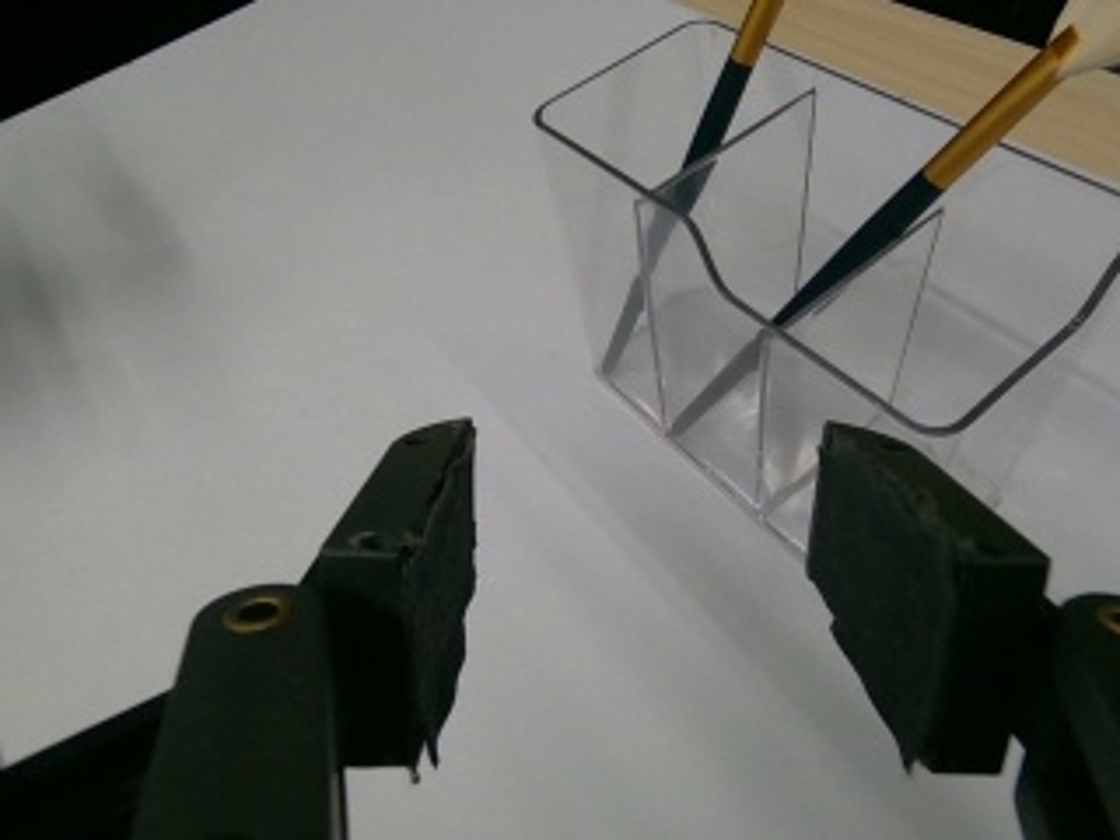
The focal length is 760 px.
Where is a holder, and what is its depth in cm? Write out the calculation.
Position in the image: (929, 358)
Edges: (716, 479), (879, 92)
Size in the image = sqrt((879 - 716)^2 + (479 - 92)^2) = 420 px
Actual size: about 11.3 cm
Depth = focal length * actual size / size in the image = 760 * 11.3 / 420 = 20.4 cm
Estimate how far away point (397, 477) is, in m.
0.085
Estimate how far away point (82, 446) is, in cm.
30.0
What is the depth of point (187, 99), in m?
0.455
